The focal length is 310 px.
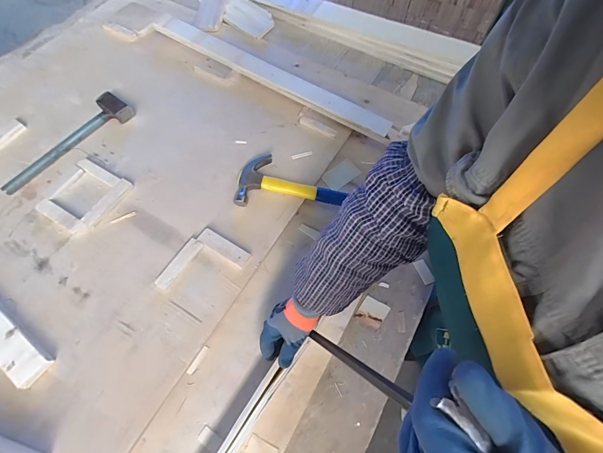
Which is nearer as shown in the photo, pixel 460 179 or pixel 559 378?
pixel 559 378

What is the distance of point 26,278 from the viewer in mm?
594

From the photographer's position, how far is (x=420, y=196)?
0.31m

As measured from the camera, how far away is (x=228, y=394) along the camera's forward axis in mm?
551

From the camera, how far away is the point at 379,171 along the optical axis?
354 millimetres

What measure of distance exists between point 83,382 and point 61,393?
36 millimetres

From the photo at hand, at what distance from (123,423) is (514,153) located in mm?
637

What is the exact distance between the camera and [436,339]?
545mm

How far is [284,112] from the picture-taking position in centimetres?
78.6

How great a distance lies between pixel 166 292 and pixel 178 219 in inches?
6.00

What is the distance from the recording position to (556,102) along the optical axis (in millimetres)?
181

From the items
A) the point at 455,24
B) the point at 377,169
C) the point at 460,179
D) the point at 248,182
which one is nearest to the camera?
the point at 460,179

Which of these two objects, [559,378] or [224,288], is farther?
[224,288]

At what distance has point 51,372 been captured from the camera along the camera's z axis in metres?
0.53

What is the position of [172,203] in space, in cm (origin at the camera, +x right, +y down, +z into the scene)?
(-27.9, -5.0, 67.6)

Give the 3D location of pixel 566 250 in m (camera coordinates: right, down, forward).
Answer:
(0.155, 0.014, 0.183)

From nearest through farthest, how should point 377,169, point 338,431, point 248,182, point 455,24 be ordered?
point 377,169, point 338,431, point 248,182, point 455,24

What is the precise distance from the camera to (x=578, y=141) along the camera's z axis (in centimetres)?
17.1

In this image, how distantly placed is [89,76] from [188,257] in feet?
1.93

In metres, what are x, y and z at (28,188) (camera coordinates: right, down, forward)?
(-0.586, -0.081, 0.673)

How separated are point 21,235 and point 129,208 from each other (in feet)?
0.69

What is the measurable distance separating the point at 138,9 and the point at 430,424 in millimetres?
1242

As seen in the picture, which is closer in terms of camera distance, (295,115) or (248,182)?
(248,182)
